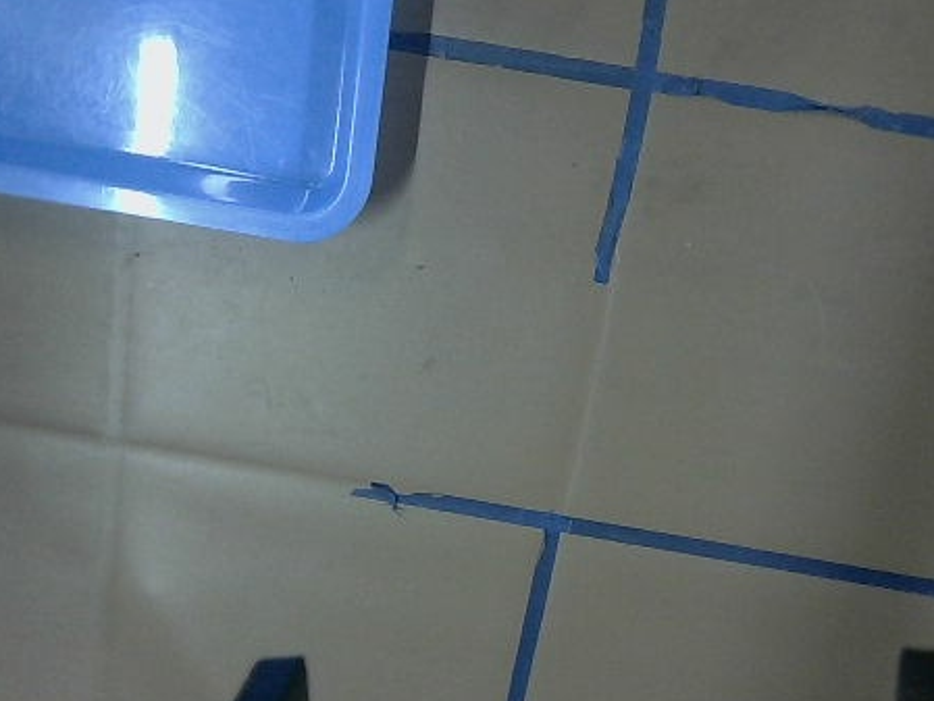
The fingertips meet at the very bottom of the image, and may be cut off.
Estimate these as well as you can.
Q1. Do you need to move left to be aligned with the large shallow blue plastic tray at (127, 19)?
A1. yes

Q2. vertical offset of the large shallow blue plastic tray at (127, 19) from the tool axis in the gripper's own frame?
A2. up: 17.0 centimeters

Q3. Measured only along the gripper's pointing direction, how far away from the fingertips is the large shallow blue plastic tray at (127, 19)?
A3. 32.3 centimeters

